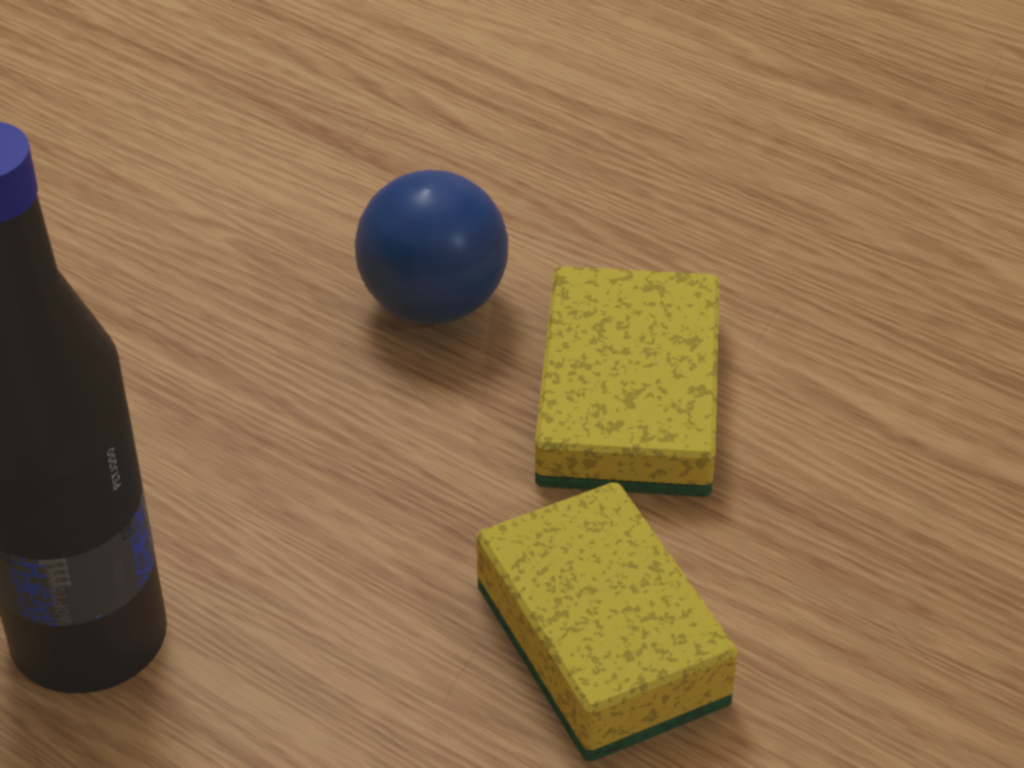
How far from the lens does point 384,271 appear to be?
0.890 meters

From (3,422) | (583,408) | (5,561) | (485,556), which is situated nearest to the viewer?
(3,422)

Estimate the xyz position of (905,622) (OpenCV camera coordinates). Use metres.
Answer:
(0.150, 0.091, 0.808)

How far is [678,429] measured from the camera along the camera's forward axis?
2.778ft

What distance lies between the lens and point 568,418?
851 millimetres

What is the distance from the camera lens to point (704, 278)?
912 millimetres

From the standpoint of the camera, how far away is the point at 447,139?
102.4 centimetres

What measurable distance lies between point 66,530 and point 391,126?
14.43 inches

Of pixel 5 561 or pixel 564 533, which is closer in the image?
pixel 5 561

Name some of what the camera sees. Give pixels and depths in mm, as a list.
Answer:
- ball (431, 246): 882 mm

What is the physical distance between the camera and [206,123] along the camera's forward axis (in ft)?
3.390

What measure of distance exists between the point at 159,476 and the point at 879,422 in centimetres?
30.0

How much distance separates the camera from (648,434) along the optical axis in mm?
845

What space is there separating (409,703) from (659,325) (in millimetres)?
206

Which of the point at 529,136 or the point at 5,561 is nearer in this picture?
the point at 5,561

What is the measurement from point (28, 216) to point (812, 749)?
1.104 ft

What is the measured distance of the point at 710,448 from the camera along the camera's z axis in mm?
839

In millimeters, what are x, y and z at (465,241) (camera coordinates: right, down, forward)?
(-19, -60, 886)
